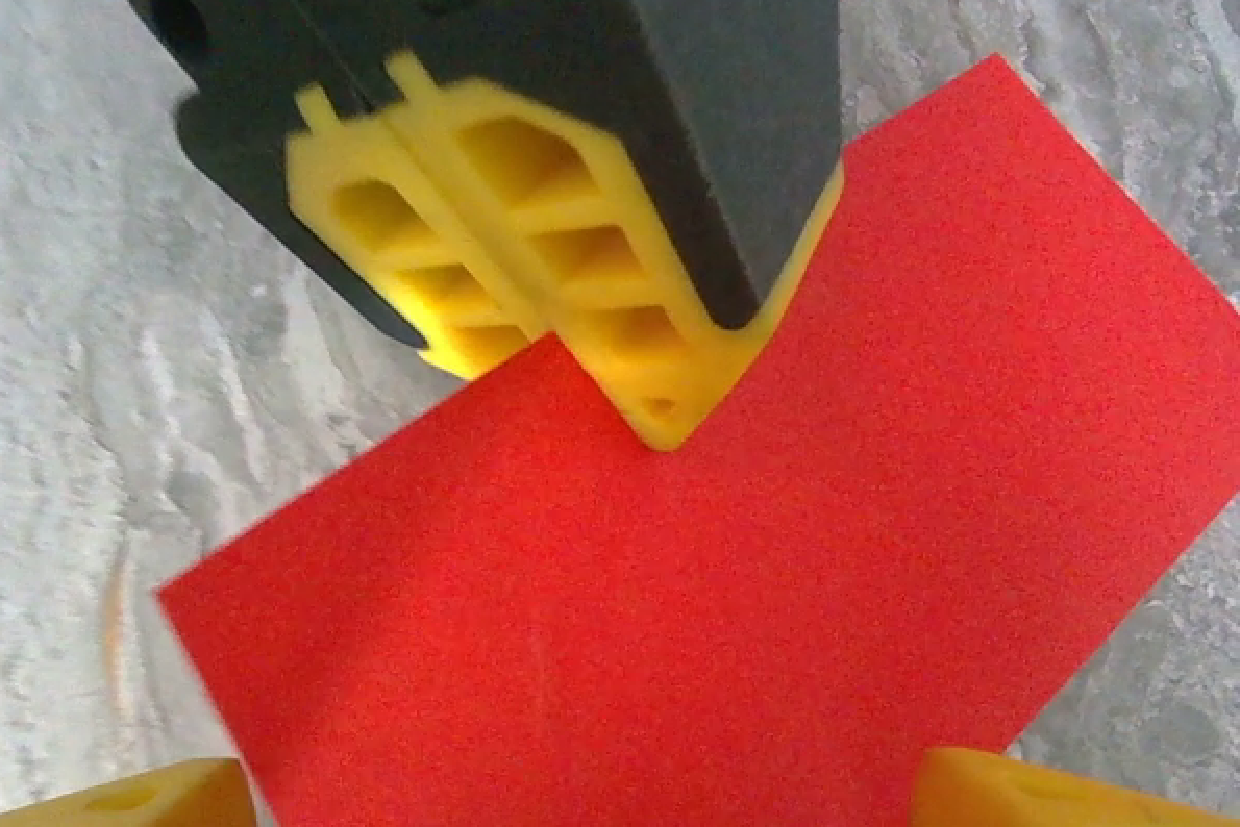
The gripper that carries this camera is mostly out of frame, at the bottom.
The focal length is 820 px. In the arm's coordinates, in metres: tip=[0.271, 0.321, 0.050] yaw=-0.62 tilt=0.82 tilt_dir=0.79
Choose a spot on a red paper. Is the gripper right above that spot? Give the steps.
Red paper: pixel (584, 705)
Where the gripper would land: (565, 795)
Offset right in the image ≈ 0.003 m
Offset up in the image ≈ 0.012 m
Image right, in the arm's axes = (cos(yaw), sin(yaw)) = (cos(-0.62), sin(-0.62)) = (0.814, -0.581)
Image up, in the arm's axes = (-sin(yaw), cos(yaw)) = (0.581, 0.814)
Move = offset right × image right + offset up × image up = 0.003 × (0.814, -0.581) + 0.012 × (0.581, 0.814) = (0.009, 0.008) m
New position = tip + move = (0.271, 0.321) + (0.009, 0.008) = (0.280, 0.329) m
Length of the move = √(0.009² + 0.008²) = 0.012 m
Lined up (within 0.02 m)? 0.012 < 0.02, so yes
